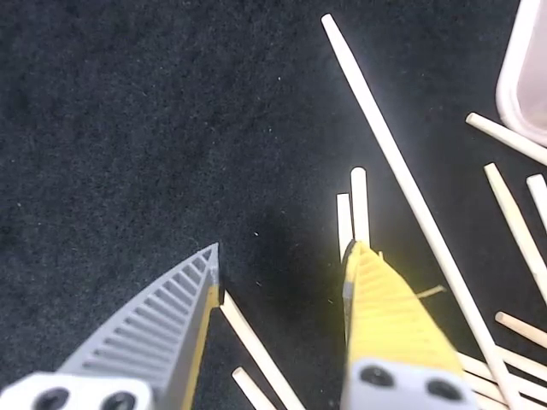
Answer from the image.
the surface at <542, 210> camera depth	0.161 metres
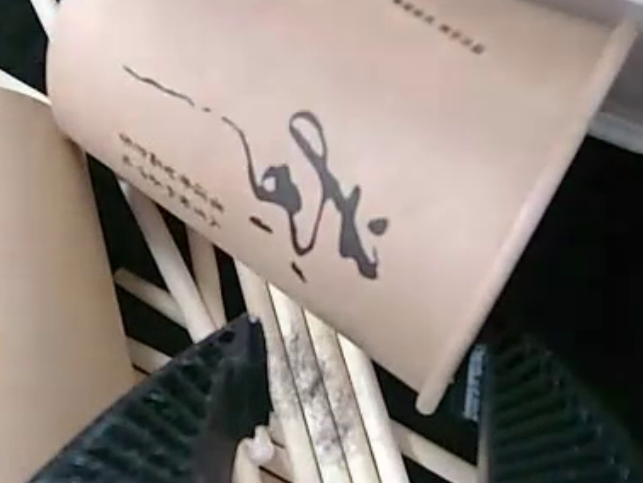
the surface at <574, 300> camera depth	0.169 metres
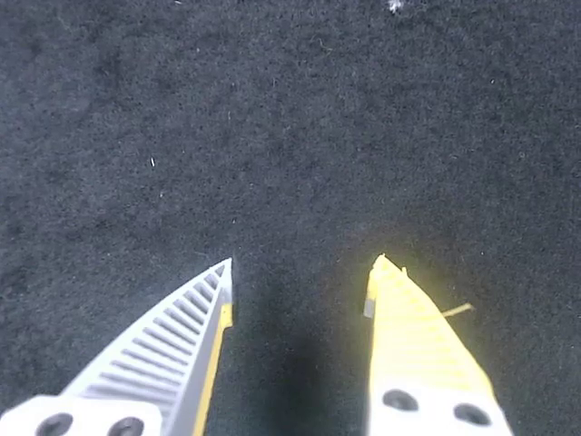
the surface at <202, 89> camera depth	0.162 metres
